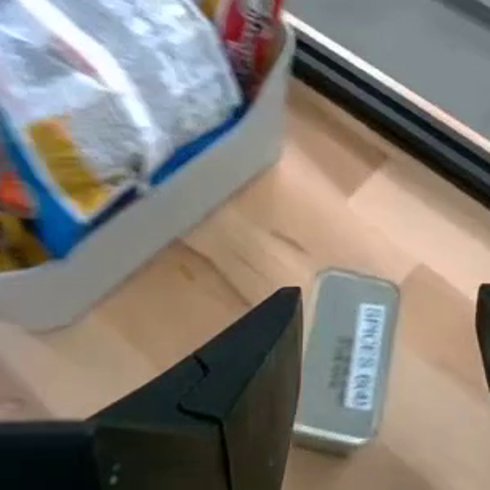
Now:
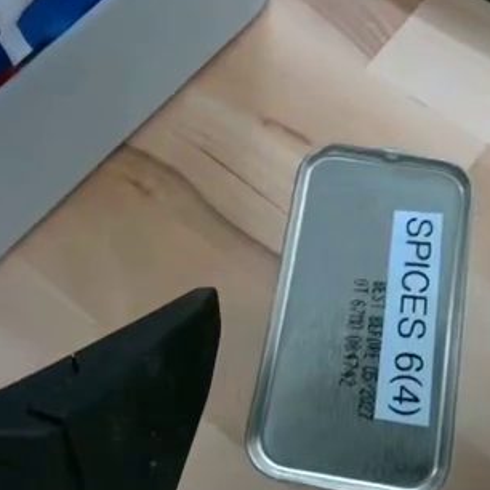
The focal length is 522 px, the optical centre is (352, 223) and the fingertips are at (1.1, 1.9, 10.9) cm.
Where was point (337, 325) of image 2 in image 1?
[329, 358]
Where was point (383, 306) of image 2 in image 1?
[352, 351]
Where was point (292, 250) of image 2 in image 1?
[309, 320]
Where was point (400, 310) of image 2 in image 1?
[360, 353]
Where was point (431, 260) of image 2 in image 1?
[377, 329]
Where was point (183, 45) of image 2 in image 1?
[229, 181]
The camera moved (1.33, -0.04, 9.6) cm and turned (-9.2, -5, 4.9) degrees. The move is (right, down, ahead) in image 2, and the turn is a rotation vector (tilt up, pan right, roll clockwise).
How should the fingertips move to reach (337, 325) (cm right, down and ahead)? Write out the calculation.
Match in image 1: (329, 358)
Lens distortion: small
With the camera's turn undone = (329, 358) rotated by (9.2, 5, -4.9) degrees = (382, 271)
Shift in y = 271 - 325 = -54 px
Pixels from centre = 271 - 223 = 48 px
Depth = (focal length · move down - pixels from centre · move ahead) / shift = (522 · (-0.04) - 48 · 9.6) / (-54) = (-20.88 - 460.8) / (-54) = -481.68 / (-54) = 8.9 cm
Right of the camera = (x - centre x) · depth / focal length = (337 - 352) · 8.9 / 522 = -0.3 cm
Down from the camera = (y - centre y) · depth / focal length = (325 - 223) · 8.9 / 522 = 1.7 cm
From the fingertips = (right, down, depth) - fingertips = (-0.3, 1.7, 8.9) - (1.1, 1.9, 10.9) = (-1.4, -0.2, -2.0) cm
Is that point where the fingertips would close? yes
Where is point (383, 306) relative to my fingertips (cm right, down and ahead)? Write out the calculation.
Match in image 1: (352, 351)
Lens distortion: small
With the camera's turn undone = (352, 351) rotated by (9.2, 5, -4.9) degrees = (404, 263)
Shift in y = 263 - 306 = -43 px
Pixels from centre = 263 - 223 = 40 px
Depth = (focal length · move down - pixels from centre · move ahead) / shift = (522 · (-0.04) - 40 · 9.6) / (-43) = (-20.88 - 384) / (-43) = -404.88 / (-43) = 9.4 cm
Right of the camera = (x - centre x) · depth / focal length = (383 - 352) · 9.4 / 522 = 0.6 cm
Down from the camera = (y - centre y) · depth / focal length = (306 - 223) · 9.4 / 522 = 1.5 cm
From the fingertips = (right, down, depth) - fingertips = (0.6, 1.5, 9.4) - (1.1, 1.9, 10.9) = (-0.5, -0.4, -1.5) cm
Is that point where the fingertips would close? yes
